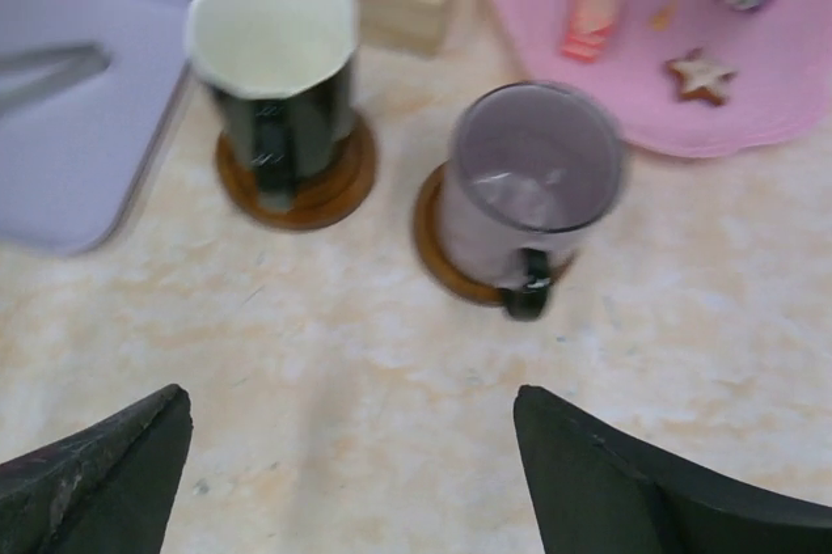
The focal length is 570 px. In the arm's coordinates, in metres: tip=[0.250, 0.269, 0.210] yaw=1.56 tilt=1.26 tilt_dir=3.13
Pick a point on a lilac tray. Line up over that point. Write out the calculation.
Lilac tray: pixel (25, 182)
Going straight down, the gripper lands at: (361, 482)
Error right in the image ≈ -0.228 m
Error up in the image ≈ 0.191 m
Image right, in the arm's axes = (cos(yaw), sin(yaw)) = (cos(1.56), sin(1.56)) = (0.011, 1.000)
Image up, in the arm's axes = (-sin(yaw), cos(yaw)) = (-1.000, 0.011)
Move = error right × image right + error up × image up = -0.228 × (0.011, 1.000) + 0.191 × (-1.000, 0.011) = (-0.194, -0.226) m
New position = tip + move = (0.250, 0.269) + (-0.194, -0.226) = (0.056, 0.043) m
Distance to move = √((-0.194)² + (-0.226)²) = 0.298 m
Already lined up (within 0.02 m)? 0.298 ≥ 0.02, so no
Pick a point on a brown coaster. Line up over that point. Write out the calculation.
Brown coaster: pixel (330, 195)
Going straight down, the gripper lands at: (361, 482)
Error right in the image ≈ -0.021 m
Error up in the image ≈ 0.176 m
Image right, in the arm's axes = (cos(yaw), sin(yaw)) = (cos(1.56), sin(1.56)) = (0.011, 1.000)
Image up, in the arm's axes = (-sin(yaw), cos(yaw)) = (-1.000, 0.011)
Move = error right × image right + error up × image up = -0.021 × (0.011, 1.000) + 0.176 × (-1.000, 0.011) = (-0.176, -0.019) m
New position = tip + move = (0.250, 0.269) + (-0.176, -0.019) = (0.074, 0.250) m
Distance to move = √((-0.176)² + (-0.019)²) = 0.177 m
Already lined up (within 0.02 m)? 0.177 ≥ 0.02, so no
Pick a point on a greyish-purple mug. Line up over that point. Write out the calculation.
Greyish-purple mug: pixel (535, 173)
Going straight down, the gripper lands at: (361, 482)
Error right in the image ≈ 0.103 m
Error up in the image ≈ 0.172 m
Image right, in the arm's axes = (cos(yaw), sin(yaw)) = (cos(1.56), sin(1.56)) = (0.011, 1.000)
Image up, in the arm's axes = (-sin(yaw), cos(yaw)) = (-1.000, 0.011)
Move = error right × image right + error up × image up = 0.103 × (0.011, 1.000) + 0.172 × (-1.000, 0.011) = (-0.171, 0.105) m
New position = tip + move = (0.250, 0.269) + (-0.171, 0.105) = (0.079, 0.374) m
Distance to move = √((-0.171)² + 0.105²) = 0.201 m
Already lined up (within 0.02 m)? 0.201 ≥ 0.02, so no
